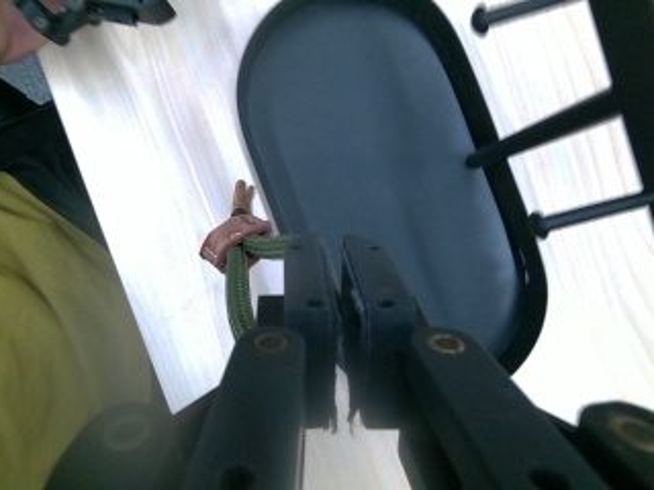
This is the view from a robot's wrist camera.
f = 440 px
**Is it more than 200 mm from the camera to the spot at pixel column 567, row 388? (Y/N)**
Y.

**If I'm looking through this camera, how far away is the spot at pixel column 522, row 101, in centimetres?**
About 32.1 cm.

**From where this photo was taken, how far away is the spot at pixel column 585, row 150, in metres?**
About 0.323 m.

